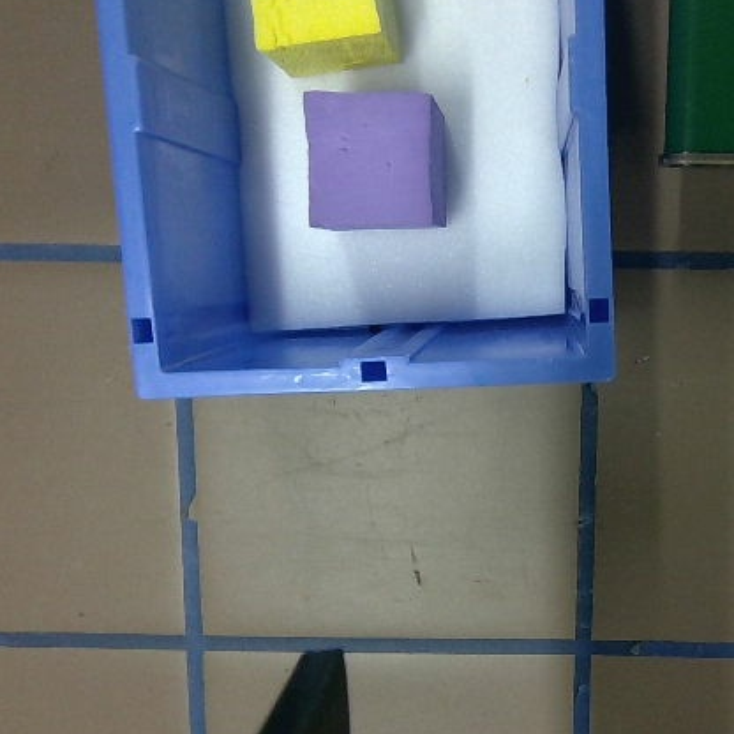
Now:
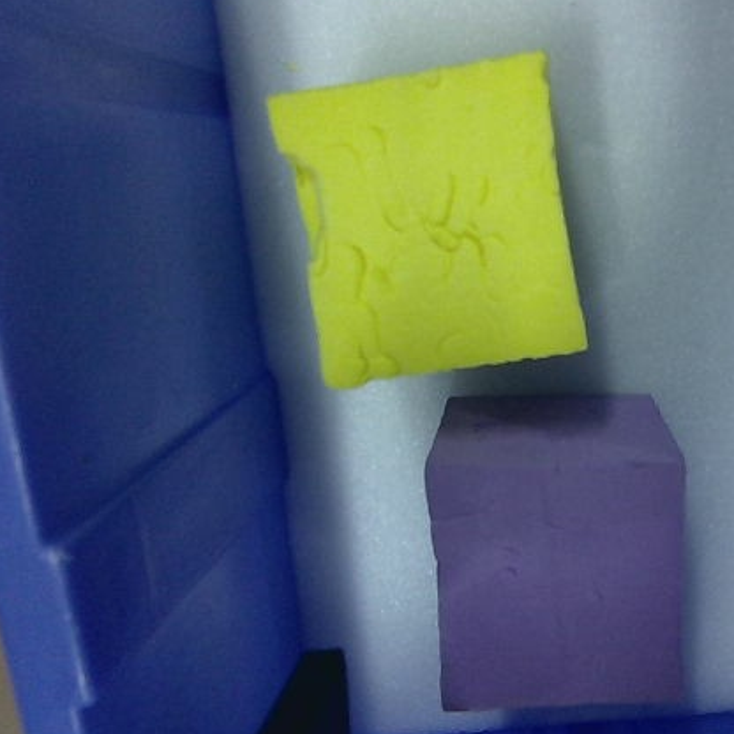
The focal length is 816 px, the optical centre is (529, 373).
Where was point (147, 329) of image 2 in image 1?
[173, 17]
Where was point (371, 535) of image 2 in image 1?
[287, 194]
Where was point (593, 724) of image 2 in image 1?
[418, 326]
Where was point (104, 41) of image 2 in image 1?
out of view
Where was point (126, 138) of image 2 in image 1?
out of view
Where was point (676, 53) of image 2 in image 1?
out of view
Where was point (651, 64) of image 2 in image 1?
out of view
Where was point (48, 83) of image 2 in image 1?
out of view
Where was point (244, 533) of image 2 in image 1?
[214, 159]
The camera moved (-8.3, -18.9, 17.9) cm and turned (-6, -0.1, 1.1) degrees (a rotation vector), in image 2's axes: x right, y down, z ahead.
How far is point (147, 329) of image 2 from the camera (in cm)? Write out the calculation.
Match in image 1: (173, 17)
Lens distortion: small
Corrected for the turn = (173, 17) rotated by (6, 0.1, -1.1) degrees = (148, -82)
Disparity in y = -82 - 329 = -411 px
Pixels from centre = -82 - 373 = -455 px
Depth = (focal length * move down - pixels from centre * move ahead) / disparity = (816 * (-18.9) - (-455) * 17.9) / (-411) = (-15422.4 - (-8144.5)) / (-411) = -7277.9 / (-411) = 17.7 cm
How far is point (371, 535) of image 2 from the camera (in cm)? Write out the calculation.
Match in image 1: (287, 194)
Lens distortion: small
Corrected for the turn = (287, 194) rotated by (6, 0.1, -1.1) degrees = (277, 107)
Disparity in y = 107 - 535 = -428 px
Pixels from centre = 107 - 373 = -266 px
Depth = (focal length * move down - pixels from centre * move ahead) / disparity = (816 * (-18.9) - (-266) * 17.9) / (-428) = (-15422.4 - (-4761.4)) / (-428) = -10661 / (-428) = 24.9 cm
